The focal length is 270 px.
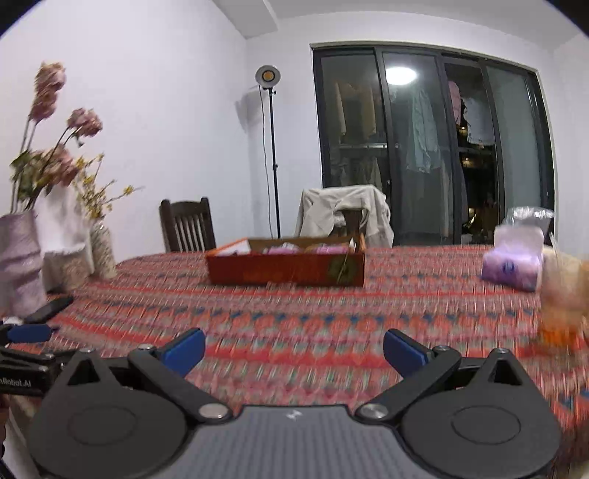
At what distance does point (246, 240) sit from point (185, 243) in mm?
639

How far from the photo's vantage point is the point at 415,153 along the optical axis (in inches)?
92.78

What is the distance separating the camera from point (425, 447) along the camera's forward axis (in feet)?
0.133

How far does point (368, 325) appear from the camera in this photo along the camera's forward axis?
1.157ft

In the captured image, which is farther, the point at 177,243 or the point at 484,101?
the point at 484,101

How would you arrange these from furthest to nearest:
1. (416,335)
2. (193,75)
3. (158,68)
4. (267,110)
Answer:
1. (267,110)
2. (193,75)
3. (158,68)
4. (416,335)

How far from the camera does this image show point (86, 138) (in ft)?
2.180

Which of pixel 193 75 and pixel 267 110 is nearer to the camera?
pixel 193 75

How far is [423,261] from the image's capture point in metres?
0.667

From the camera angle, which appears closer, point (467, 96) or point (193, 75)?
point (193, 75)

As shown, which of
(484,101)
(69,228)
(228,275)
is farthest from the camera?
(484,101)

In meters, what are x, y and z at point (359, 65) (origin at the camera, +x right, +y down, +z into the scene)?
(0.575, -1.806, 1.932)

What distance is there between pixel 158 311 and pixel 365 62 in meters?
2.567

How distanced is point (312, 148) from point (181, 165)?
1.167 m

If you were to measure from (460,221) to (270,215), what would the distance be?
1.626 meters

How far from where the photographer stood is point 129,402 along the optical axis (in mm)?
51

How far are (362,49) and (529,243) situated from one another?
236.3 cm

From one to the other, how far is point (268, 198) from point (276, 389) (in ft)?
6.862

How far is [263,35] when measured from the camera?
1844 millimetres

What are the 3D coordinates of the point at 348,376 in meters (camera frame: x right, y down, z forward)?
(0.052, 0.107, 0.250)

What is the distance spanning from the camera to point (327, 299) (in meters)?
0.459

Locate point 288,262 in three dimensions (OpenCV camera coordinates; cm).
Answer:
(-1.3, -0.8, 52.3)

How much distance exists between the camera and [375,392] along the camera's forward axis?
220mm
